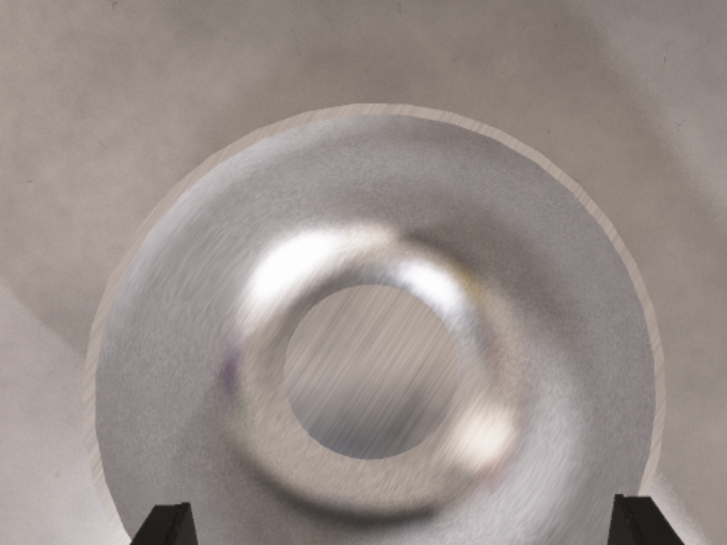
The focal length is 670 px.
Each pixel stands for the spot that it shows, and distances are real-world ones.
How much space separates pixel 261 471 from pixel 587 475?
0.347 feet

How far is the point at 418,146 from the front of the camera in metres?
0.202

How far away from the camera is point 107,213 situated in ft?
0.789

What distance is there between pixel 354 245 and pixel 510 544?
110 millimetres

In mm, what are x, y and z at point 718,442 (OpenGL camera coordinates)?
(135, -64, -248)

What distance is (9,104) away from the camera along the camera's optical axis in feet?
0.789

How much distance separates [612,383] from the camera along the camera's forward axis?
203 mm

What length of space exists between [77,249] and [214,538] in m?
0.109

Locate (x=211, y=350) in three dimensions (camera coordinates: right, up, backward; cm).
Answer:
(-5.0, -2.6, -22.4)

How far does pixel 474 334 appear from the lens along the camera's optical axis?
0.785ft

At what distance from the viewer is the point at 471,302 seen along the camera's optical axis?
0.239 metres

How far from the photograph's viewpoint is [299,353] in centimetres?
23.7

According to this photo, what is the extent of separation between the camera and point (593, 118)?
0.252 metres
